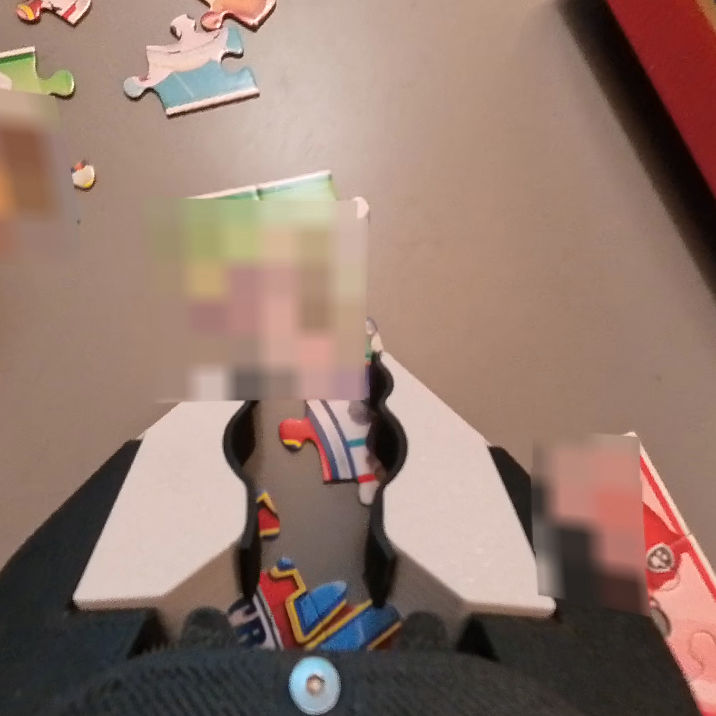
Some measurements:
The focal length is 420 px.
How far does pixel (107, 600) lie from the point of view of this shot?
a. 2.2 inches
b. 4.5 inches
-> a. 2.2 inches
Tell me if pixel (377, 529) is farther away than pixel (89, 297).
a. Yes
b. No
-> b. No
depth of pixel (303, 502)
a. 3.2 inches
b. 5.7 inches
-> b. 5.7 inches
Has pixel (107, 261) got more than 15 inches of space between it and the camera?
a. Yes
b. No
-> b. No
